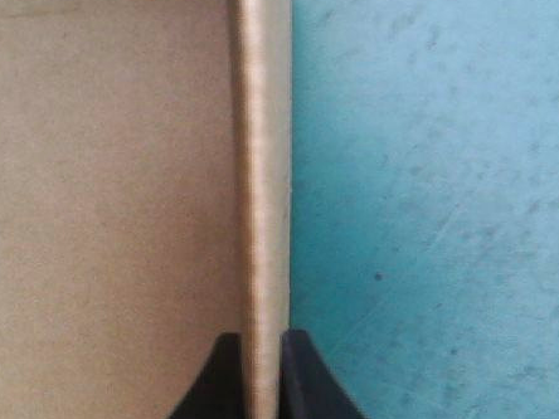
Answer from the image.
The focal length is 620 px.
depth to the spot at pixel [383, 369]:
19.1 centimeters
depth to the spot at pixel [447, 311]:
18.7 centimeters
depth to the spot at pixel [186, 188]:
18.4 centimeters
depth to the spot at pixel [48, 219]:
18.9 centimeters
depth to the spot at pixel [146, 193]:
18.6 centimeters
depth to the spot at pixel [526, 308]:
18.5 centimeters
